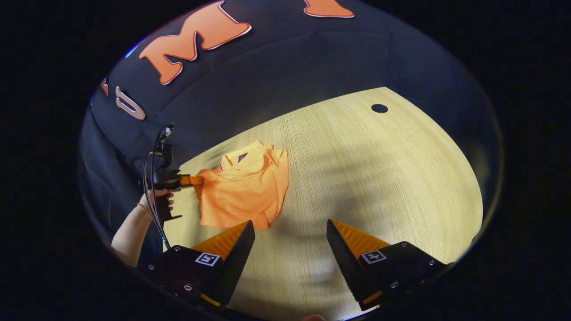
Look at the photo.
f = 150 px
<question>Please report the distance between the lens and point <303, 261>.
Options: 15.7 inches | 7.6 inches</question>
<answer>7.6 inches</answer>
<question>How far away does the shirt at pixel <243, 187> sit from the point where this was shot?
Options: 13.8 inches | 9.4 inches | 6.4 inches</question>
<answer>13.8 inches</answer>
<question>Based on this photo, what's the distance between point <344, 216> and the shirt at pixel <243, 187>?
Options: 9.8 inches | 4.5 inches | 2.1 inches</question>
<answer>9.8 inches</answer>
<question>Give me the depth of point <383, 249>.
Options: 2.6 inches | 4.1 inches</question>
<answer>2.6 inches</answer>
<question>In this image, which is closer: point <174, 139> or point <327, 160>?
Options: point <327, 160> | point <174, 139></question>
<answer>point <327, 160></answer>
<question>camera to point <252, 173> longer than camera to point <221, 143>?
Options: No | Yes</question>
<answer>No</answer>
